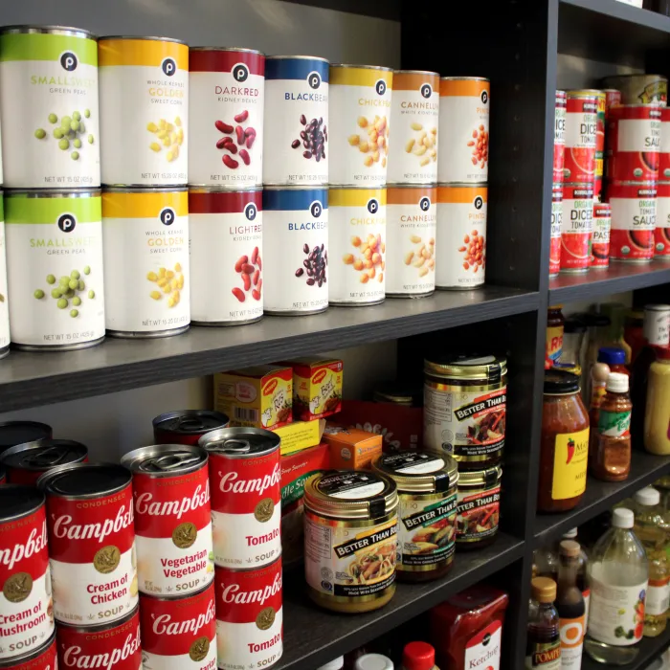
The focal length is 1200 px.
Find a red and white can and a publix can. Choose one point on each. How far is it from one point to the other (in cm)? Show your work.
Red and white can: at (92, 542), depth: about 80.7 cm
Publix can: at (55, 268), depth: about 80.8 cm
Difference across the image: about 18.5 cm
Depth difference = 80.8 - 80.7 = 0.1 cm
Distance = sqrt(difference across the image^2 + depth difference^2) = sqrt(18.5^2 + 0.1^2) = 18.5 cm
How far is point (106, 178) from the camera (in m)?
0.846
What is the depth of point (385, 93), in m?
0.994
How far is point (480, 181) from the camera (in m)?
1.100
